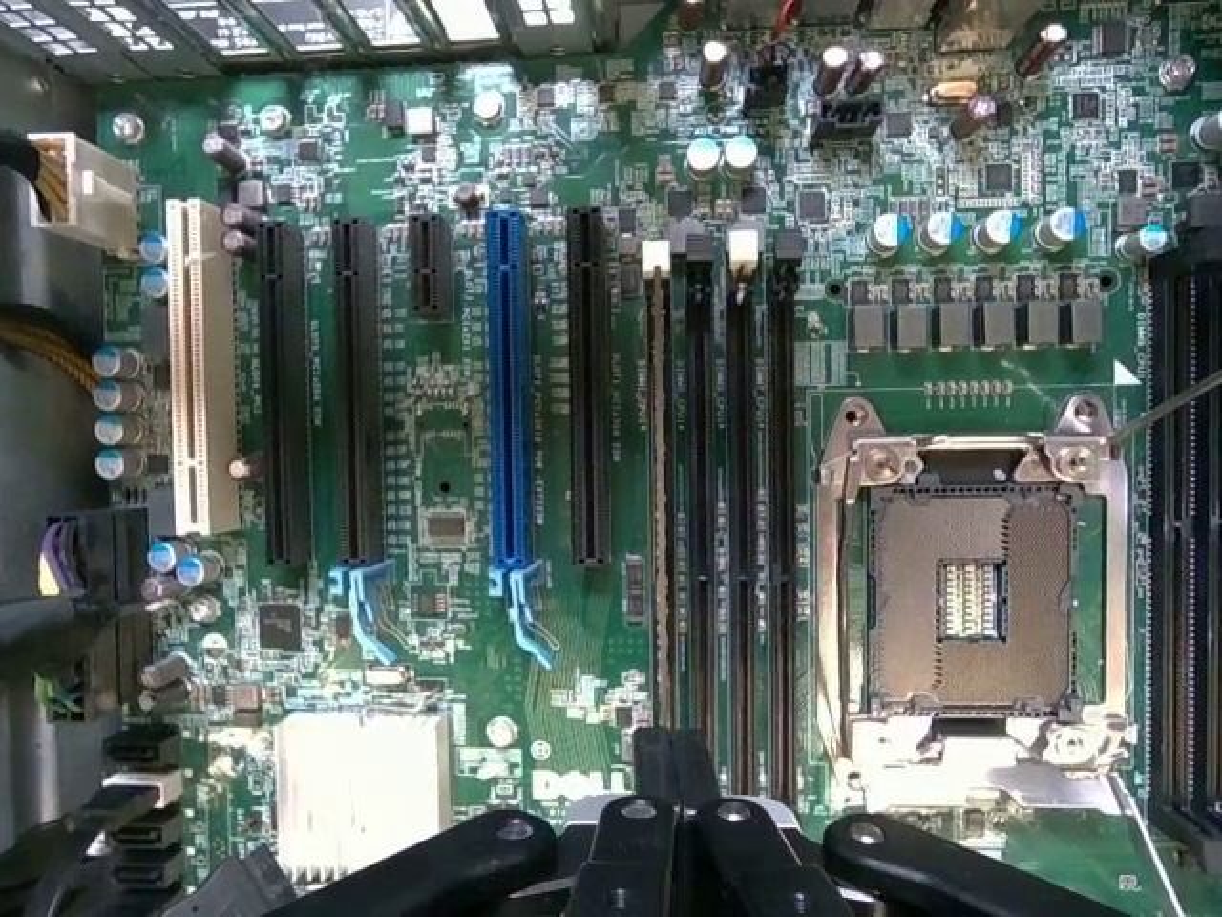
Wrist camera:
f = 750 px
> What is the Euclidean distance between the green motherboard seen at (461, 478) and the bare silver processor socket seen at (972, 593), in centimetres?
13.5 cm
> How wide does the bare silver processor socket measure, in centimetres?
7.8 cm
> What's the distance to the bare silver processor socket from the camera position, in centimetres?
19.0 cm
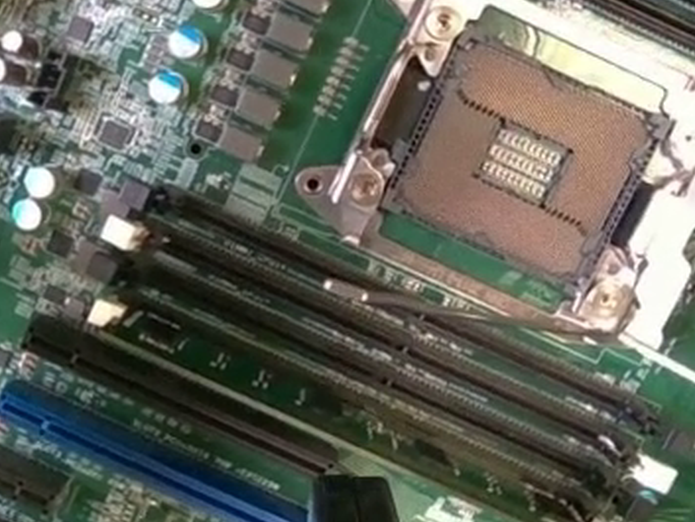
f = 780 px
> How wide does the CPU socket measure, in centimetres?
8.7 cm
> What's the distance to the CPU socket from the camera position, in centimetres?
20.3 cm
